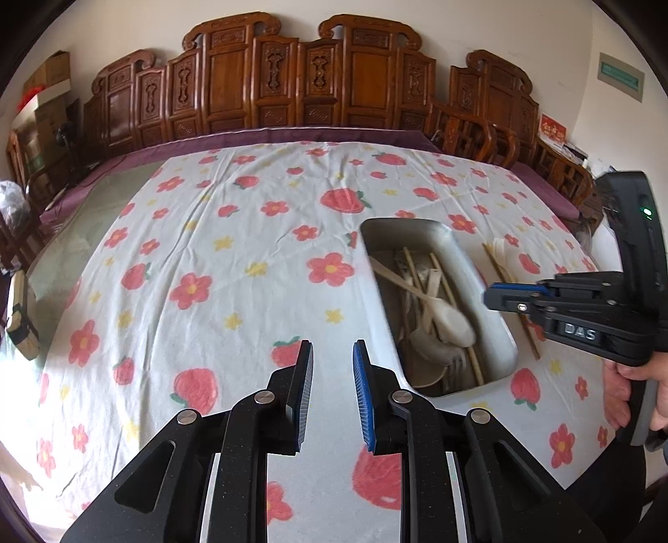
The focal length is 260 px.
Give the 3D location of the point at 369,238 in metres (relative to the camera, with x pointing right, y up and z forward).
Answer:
(0.044, 0.056, 0.309)

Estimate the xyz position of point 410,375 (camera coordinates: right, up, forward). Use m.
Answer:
(0.063, -0.074, 0.195)

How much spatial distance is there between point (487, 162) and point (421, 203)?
0.581 m

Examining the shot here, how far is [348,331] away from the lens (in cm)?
25.6

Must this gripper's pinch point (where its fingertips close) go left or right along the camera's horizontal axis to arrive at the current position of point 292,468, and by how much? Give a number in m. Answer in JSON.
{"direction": "left", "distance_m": 0.033}

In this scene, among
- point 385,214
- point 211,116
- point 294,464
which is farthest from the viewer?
point 211,116

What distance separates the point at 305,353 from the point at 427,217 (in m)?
0.366

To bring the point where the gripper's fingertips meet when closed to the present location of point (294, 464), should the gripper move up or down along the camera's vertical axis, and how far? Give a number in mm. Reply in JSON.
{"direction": "down", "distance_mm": 111}

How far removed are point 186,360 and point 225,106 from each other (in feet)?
4.186

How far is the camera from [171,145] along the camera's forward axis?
3.096 ft

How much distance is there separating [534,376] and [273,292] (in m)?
0.327

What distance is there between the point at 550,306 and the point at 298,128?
1203 millimetres

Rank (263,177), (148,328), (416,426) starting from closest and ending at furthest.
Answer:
1. (416,426)
2. (148,328)
3. (263,177)

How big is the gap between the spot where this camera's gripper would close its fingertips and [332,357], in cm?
11.1

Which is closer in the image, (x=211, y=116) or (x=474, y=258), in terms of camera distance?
(x=474, y=258)

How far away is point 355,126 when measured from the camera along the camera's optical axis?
1105 millimetres

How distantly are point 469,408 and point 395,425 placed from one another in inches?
7.55

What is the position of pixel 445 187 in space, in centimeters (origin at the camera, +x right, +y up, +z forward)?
(24.0, 20.7, 48.6)

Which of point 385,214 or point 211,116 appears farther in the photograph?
point 211,116

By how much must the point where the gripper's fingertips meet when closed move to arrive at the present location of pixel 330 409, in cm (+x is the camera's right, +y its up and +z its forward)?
(-0.2, -7.3, 7.2)

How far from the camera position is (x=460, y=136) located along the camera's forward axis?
2.761 feet

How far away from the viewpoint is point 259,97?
0.963 m

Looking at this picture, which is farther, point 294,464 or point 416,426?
point 294,464

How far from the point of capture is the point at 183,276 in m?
0.287

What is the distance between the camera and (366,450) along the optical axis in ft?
0.592

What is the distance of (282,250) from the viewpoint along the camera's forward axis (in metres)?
0.325

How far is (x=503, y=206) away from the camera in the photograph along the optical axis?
477 millimetres
